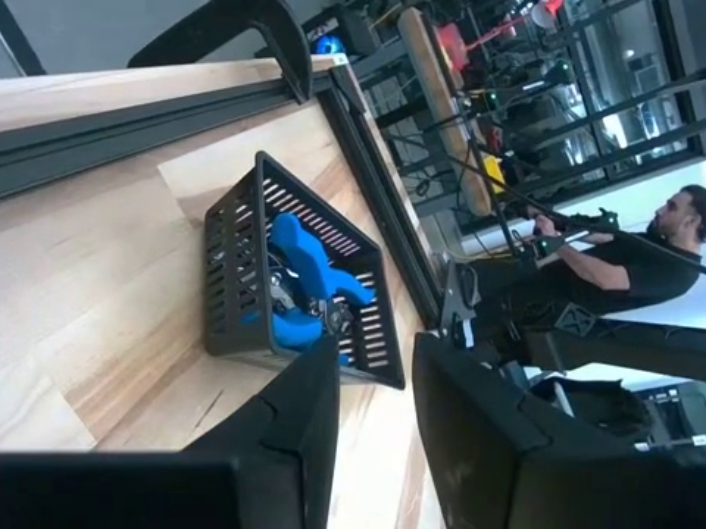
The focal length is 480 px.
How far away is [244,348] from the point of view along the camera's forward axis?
0.737ft

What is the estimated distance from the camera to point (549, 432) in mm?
63

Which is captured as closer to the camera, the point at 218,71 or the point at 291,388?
the point at 291,388

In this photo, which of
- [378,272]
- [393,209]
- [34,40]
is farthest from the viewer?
[34,40]

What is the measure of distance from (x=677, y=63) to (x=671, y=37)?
0.221 meters

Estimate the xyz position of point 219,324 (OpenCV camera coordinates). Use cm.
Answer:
(-6.9, 3.1, 24.3)

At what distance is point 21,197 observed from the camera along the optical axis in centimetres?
18.2

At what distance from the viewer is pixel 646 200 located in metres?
4.333

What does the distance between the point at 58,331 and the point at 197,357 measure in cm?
7.4

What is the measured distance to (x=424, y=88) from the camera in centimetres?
166.2

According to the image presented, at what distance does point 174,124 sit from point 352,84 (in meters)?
0.355

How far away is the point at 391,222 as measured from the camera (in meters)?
0.566

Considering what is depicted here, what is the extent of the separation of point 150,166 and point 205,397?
12.6 cm

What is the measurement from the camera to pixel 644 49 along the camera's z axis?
400.1cm

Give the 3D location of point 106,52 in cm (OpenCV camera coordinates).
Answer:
(-75.6, -65.1, 142.9)

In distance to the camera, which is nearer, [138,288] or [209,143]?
[138,288]

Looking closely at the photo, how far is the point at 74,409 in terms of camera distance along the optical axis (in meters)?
0.175

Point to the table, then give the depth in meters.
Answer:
(128, 294), 0.214 meters
